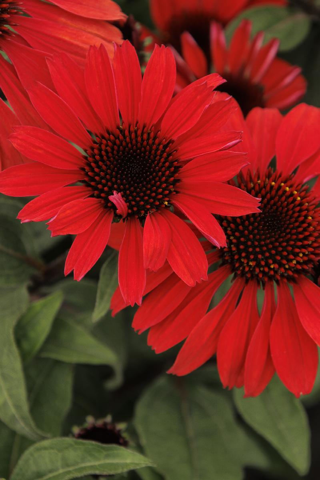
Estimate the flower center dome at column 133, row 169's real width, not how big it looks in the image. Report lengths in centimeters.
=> It's about 3 cm across.
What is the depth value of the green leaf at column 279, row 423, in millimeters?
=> Looks like 308 mm.
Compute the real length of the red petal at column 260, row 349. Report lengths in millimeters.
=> About 39 mm.
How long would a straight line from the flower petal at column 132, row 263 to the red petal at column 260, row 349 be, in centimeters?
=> It comes to 6 cm.
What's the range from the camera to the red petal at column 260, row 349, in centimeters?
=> Close to 26 cm.
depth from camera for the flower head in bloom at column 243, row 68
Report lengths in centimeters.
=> Close to 33 cm.
